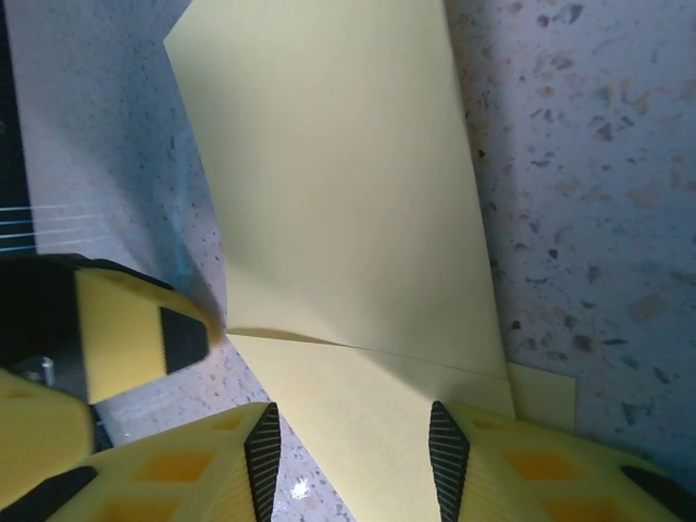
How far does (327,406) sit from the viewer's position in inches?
4.95

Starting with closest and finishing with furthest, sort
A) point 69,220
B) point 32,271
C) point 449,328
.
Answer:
point 449,328, point 32,271, point 69,220

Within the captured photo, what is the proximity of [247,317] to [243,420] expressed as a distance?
0.256ft

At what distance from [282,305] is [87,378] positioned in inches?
3.88

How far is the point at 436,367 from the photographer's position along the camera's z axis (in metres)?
0.094

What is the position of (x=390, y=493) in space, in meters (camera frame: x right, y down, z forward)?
(0.011, 0.060, 0.111)

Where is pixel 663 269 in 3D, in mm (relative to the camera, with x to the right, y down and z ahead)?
(46, 1, 62)

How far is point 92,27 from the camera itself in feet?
0.753

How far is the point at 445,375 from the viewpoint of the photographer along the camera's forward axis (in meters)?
0.092

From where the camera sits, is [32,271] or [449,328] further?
[32,271]

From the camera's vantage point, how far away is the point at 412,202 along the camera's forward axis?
91 millimetres

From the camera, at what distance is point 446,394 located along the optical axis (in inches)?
3.67

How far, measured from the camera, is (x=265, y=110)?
0.124m

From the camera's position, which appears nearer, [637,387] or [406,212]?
[637,387]

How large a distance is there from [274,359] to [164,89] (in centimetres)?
12.1

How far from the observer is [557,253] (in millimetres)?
72

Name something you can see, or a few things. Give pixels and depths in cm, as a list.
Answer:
- paper (338, 196): 10.7 cm

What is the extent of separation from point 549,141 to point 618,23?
18mm
